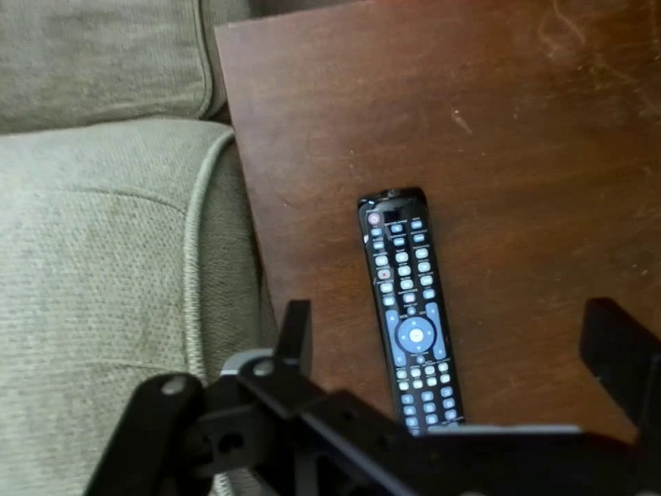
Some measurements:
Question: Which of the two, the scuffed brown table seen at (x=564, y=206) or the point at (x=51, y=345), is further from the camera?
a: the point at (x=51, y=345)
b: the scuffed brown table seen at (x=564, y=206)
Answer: b

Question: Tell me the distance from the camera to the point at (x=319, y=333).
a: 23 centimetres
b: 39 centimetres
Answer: b

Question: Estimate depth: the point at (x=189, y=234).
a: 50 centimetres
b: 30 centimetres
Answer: b

